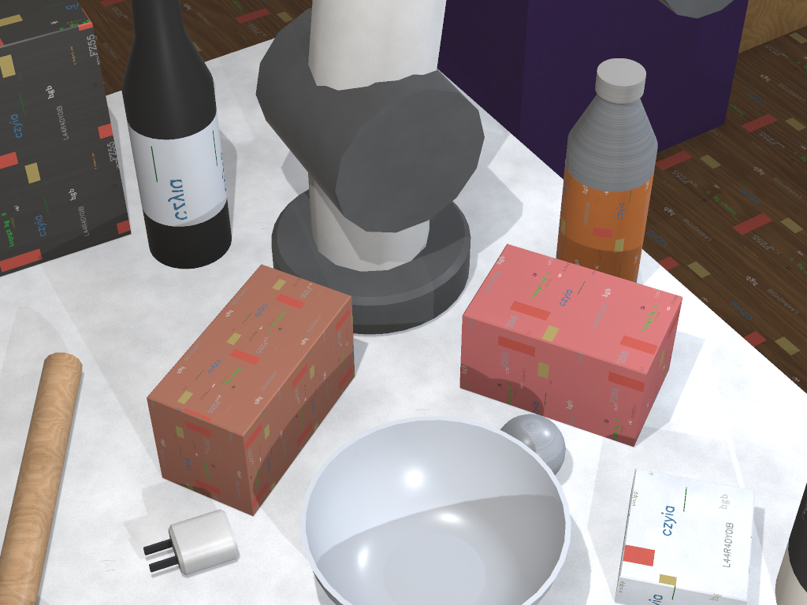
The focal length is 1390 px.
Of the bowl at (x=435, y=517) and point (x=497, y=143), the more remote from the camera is point (x=497, y=143).
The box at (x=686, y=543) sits 0.784 m from the camera.
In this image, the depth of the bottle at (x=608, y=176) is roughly 0.874 m.
